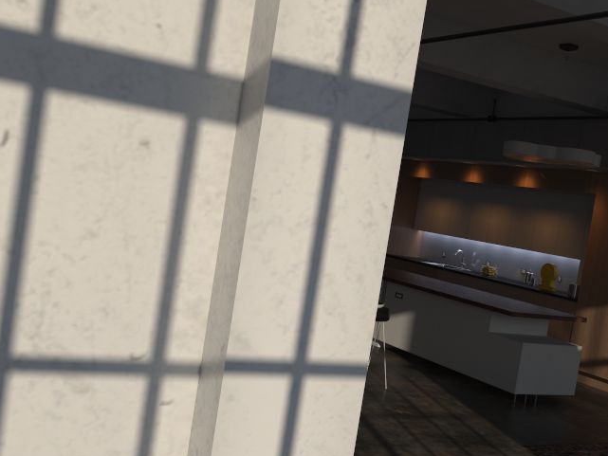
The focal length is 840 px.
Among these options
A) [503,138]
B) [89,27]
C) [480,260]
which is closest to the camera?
[89,27]

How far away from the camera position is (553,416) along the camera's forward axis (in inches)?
334

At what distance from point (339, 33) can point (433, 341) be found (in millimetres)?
8352

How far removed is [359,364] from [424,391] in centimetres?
686

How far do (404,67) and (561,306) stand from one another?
9654mm

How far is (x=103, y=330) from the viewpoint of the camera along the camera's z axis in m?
1.94

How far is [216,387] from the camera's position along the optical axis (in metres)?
1.98

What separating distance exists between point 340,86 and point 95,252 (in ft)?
2.28

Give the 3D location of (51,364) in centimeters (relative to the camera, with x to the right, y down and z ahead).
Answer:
(-57, 31, 189)

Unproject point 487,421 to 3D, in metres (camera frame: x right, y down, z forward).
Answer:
(1.72, 1.82, 7.84)

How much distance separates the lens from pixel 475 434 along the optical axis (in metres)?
7.28

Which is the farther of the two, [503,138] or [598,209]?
[503,138]

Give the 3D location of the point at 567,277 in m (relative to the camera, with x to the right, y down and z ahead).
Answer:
(3.81, 0.71, 12.10)

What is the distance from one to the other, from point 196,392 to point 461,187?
12324 millimetres

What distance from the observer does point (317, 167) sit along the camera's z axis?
6.61 feet

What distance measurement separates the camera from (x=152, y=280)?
1.99 meters

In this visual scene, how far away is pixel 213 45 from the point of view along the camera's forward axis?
1999mm

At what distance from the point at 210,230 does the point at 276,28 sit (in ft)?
1.66

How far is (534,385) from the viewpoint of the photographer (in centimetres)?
892

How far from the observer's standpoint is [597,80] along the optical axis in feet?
34.4

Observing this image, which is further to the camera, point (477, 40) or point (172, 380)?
point (477, 40)

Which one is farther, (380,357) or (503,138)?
(503,138)

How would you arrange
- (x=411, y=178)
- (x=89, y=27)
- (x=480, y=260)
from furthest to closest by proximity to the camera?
(x=411, y=178)
(x=480, y=260)
(x=89, y=27)
